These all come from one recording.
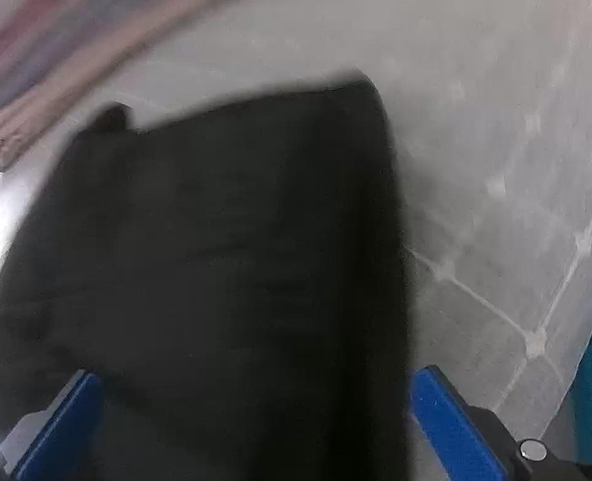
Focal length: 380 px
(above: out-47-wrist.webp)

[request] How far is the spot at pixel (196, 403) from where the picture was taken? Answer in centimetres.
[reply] I'd say 15.0 cm.
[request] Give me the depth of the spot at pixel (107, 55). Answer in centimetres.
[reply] It's roughly 58.6 cm from the lens.
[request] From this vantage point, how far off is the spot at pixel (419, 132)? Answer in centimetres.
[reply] Depth: 28.5 cm.
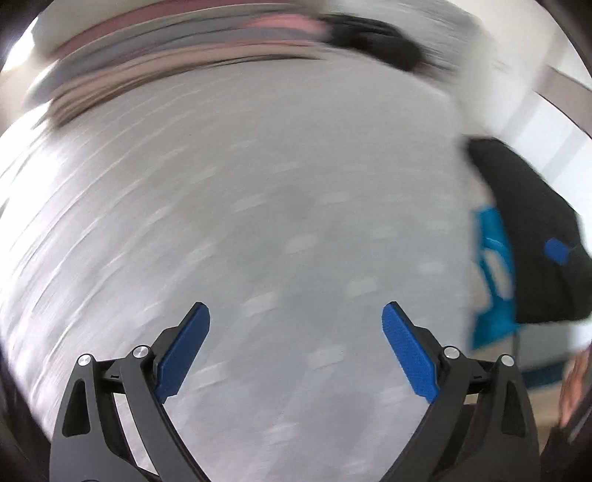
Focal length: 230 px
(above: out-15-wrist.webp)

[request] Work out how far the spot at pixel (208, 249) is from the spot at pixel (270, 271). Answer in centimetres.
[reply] Approximately 7.1 cm.
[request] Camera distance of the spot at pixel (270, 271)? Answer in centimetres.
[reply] Close to 23.6 cm.
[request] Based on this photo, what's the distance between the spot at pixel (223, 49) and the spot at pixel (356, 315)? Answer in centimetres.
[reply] 64.6 cm or so.
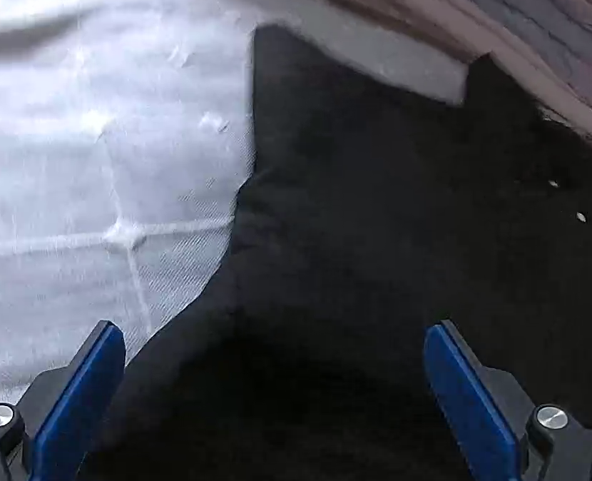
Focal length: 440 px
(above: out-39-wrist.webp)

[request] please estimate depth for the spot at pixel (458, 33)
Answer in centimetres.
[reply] Its depth is about 48.4 cm.
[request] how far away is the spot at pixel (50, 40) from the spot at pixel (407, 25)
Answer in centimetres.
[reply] They're about 41.4 cm apart.
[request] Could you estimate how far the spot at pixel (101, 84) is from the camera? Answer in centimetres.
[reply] It's roughly 21.1 cm from the lens.
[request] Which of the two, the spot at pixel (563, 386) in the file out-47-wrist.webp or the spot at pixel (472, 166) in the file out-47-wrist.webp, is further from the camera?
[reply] It's the spot at pixel (472, 166) in the file out-47-wrist.webp.
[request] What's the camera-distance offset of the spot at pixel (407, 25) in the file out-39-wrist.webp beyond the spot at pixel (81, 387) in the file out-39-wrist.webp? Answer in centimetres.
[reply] Something like 39.3 cm.
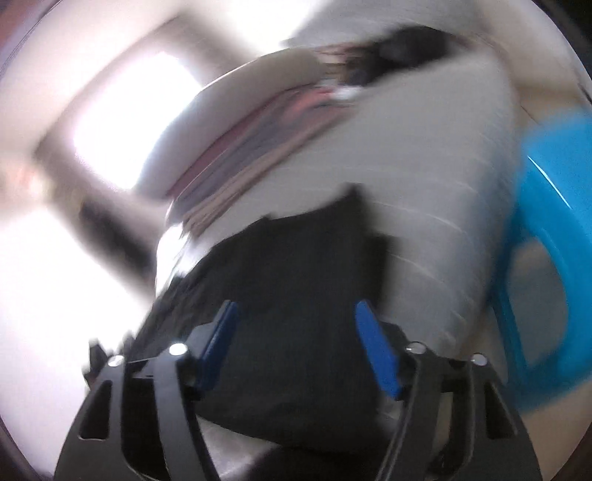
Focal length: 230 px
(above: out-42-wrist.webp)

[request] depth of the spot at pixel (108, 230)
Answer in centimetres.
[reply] Looks like 176.8 cm.
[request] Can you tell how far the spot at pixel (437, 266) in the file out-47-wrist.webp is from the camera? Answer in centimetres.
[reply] Roughly 22.7 cm.
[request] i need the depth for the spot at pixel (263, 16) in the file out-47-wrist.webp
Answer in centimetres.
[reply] About 49.4 cm.
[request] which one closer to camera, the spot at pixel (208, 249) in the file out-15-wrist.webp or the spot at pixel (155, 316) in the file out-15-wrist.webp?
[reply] The spot at pixel (155, 316) in the file out-15-wrist.webp is closer to the camera.
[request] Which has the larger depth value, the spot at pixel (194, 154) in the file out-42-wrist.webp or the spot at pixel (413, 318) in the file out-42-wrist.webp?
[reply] It's the spot at pixel (194, 154) in the file out-42-wrist.webp.
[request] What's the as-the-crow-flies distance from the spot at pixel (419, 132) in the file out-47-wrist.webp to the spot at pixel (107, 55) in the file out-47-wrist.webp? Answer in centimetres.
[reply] About 59.0 cm, straight-line.
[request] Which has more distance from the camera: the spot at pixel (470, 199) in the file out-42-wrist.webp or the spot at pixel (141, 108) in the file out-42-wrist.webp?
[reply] That would be the spot at pixel (141, 108) in the file out-42-wrist.webp.
